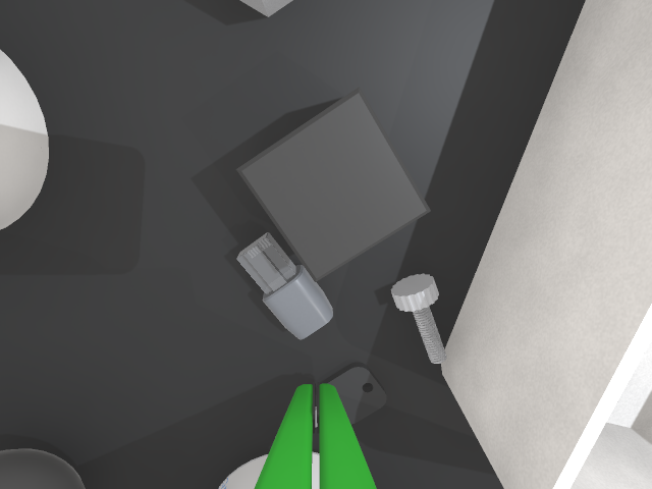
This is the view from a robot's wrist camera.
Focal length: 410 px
Of the cube at <335, 185> and the surface at <392, 98>, the one with the larger depth is the surface at <392, 98>.
The depth of the bolt at <418, 301> is 12.8 centimeters.
The key at <355, 391> is at a depth of 14.9 centimeters.
Along the camera's viewing axis, the plug at <286, 287> is 12.6 centimeters out.
The depth of the surface at <72, 51> is 11.8 centimeters.
Taking depth into account, the key at <355, 391> and the cube at <335, 185> are 8.5 centimeters apart.
